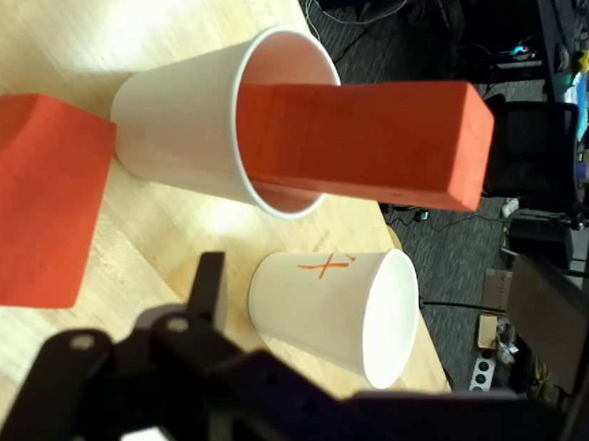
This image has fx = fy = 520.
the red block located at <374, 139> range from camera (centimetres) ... 18.0
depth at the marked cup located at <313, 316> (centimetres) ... 30.8
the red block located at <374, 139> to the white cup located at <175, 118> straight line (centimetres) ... 8.3
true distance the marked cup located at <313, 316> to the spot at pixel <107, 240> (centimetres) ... 12.6
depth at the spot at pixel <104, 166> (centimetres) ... 20.4
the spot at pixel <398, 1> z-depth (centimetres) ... 273.9
